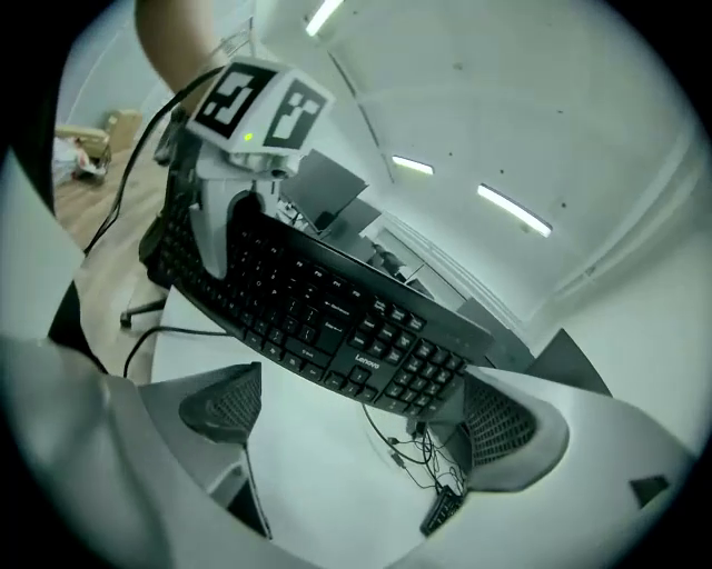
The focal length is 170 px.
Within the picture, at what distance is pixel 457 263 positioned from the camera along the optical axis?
9.642 ft

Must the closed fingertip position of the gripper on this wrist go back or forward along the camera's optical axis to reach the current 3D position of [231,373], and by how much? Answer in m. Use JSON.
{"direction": "back", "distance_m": 0.048}

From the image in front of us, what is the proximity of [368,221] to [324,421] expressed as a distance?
3.356 feet

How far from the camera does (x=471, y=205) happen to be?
2.96 m

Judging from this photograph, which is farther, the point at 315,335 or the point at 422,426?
the point at 422,426

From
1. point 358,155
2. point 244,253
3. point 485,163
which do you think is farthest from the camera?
point 358,155

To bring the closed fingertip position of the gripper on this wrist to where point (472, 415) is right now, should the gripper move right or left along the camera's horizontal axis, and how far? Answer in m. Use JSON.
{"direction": "right", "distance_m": 0.057}

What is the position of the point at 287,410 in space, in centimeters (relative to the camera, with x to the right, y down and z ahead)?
(-10.2, 18.0, 19.8)

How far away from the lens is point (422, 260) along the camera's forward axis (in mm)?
3943

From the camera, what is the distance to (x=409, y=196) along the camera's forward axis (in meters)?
4.23

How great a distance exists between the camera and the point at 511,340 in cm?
50.5

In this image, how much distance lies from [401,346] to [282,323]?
12.5cm

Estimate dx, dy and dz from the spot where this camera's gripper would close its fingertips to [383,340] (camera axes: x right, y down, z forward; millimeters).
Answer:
(32, 3, 59)

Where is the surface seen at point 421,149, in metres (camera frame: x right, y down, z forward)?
(1.374, -2.995, 2.977)

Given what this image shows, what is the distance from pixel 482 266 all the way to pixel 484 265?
0.05 metres

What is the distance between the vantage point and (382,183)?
181.54 inches

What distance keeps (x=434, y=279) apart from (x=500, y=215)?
75.04 inches

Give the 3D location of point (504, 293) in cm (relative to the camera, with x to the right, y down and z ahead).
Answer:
(248.2, 14.5, 233.2)

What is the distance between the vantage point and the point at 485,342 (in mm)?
155

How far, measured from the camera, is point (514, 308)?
2.17 m

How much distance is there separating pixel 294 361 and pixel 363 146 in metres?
5.03

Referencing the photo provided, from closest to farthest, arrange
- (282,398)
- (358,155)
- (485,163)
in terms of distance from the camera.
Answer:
(282,398), (485,163), (358,155)

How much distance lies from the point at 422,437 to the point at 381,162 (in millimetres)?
5458

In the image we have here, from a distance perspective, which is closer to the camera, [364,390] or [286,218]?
[364,390]

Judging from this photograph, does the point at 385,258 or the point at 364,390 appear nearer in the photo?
the point at 364,390

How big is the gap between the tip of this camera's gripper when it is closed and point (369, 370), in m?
0.08

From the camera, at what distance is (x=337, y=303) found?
16.1cm
